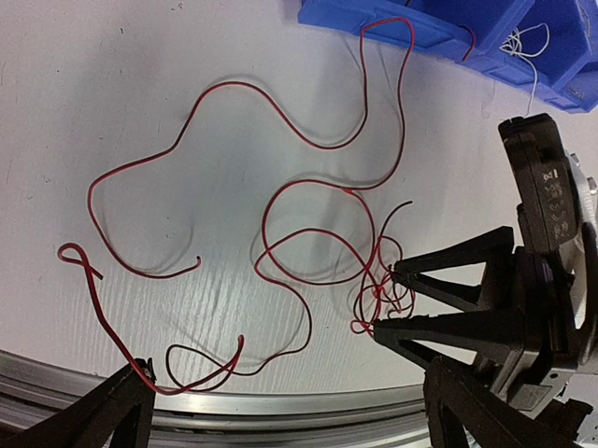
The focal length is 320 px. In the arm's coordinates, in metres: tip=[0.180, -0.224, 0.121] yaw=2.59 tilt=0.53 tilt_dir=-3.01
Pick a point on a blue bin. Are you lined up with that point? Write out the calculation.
Blue bin: at (439, 21)
Spot straight below the gripper: (214, 279)
Gap right in the picture: about 0.145 m
Gap up in the picture: about 0.183 m
Picture right, in the arm's axes = (cos(yaw), sin(yaw)) = (cos(2.59), sin(2.59)) = (-0.852, 0.524)
Picture up, in the arm's axes = (-sin(yaw), cos(yaw)) = (-0.524, -0.852)
Move = gap right * picture right + gap up * picture up = 0.145 * (-0.852, 0.524) + 0.183 * (-0.524, -0.852) = (-0.219, -0.080) m
Goal = tip + move = (0.180, -0.224) + (-0.219, -0.080) = (-0.039, -0.304) m
Length of the move = sqrt((-0.219)^2 + (-0.080)^2) = 0.233 m
Lined up (within 0.02 m)? 0.233 >= 0.02, so no
